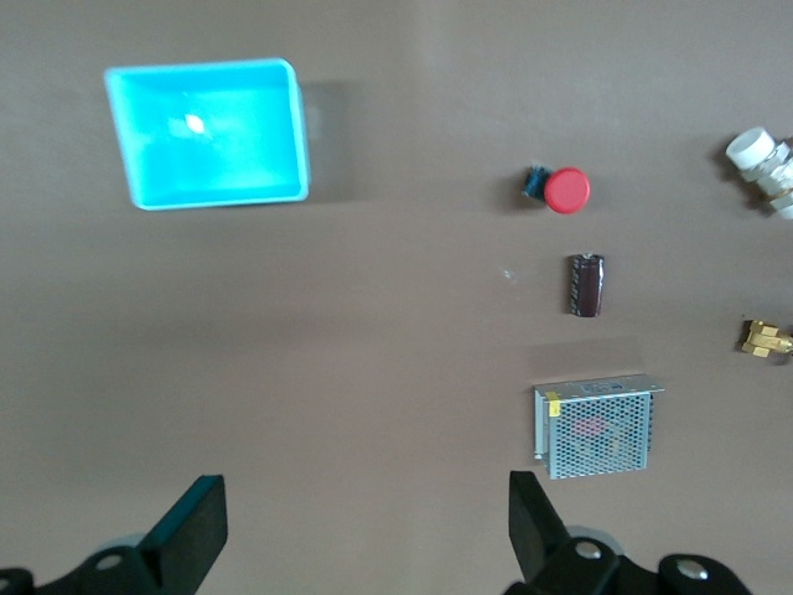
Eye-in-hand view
(1) What side-to-side motion aligns the claw with the red button at x=569, y=189? Report lengths in cm. Digits only. Use signs: + is left.
Solution: -15.2
(2) how far up or down should you move the gripper, in its own frame, to line up on the red button at x=569, y=189? Report lengths in cm. Digits only. Count down as positive.
Solution: -13.6
(3) Right or left: which way to slide the gripper toward the cyan box at x=205, y=130?
Solution: left
(4) What's the distance from my viewpoint to the red button at x=569, y=189? Report lengths in cm. Digits only.
Solution: 40.2
(5) How far ahead of your fingertips is the cyan box at x=205, y=130, counting only the way the gripper faces? Report lengths in cm. Digits only.
Solution: 30.6
